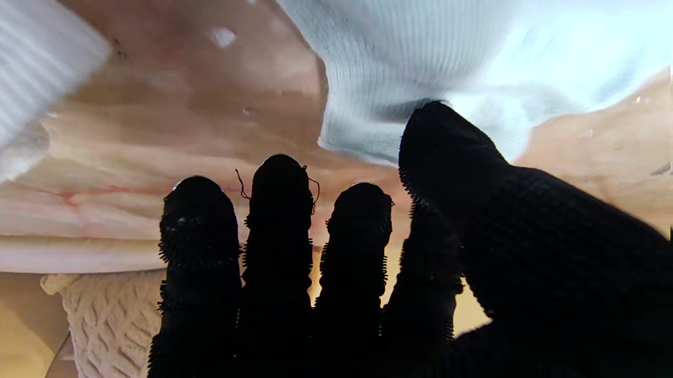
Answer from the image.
depth of the surface at x=656, y=98
No need to be exact. Write numbers in words.
eight centimetres
Could you estimate how far the surface at x=154, y=315 is from the camera? No need to be exact. Write numbers in words.
thirty-five centimetres
How far apart are the surface at x=181, y=123 and the surface at x=154, y=315 in real space, point to point? No need to be exact. Write numbers in words.
thirty-five centimetres
Please determine whether the surface at x=265, y=67 is closer to the camera than the surface at x=181, y=123.
yes
the depth at the surface at x=183, y=110? No need to be exact. Write numbers in words.
nine centimetres
